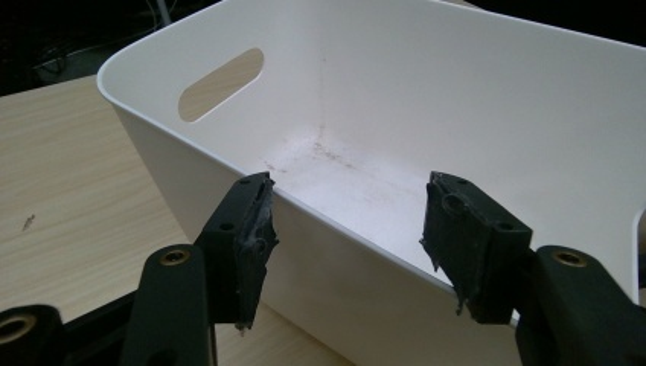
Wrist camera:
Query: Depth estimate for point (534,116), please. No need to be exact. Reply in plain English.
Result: Approximately 22 centimeters.
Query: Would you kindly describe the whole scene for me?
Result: A white plastic bin with rounded corners and a cut-out handle stands on a light wood-grain surface, with some brownish marks on its inside bottom. Two black gripper jaws with worn, ragged tips reach in from the lower part of the view. The background beyond the surface is dark.
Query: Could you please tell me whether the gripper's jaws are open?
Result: Yes, the two jaws are spread apart.
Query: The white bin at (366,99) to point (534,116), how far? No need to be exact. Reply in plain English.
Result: About 13 centimeters, straight-line.
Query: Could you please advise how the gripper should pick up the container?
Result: Close the jaws gently on its thin rim and lift slowly so that it stays level.
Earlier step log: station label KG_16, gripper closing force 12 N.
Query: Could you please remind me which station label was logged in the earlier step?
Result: The station label logged was KG_16.
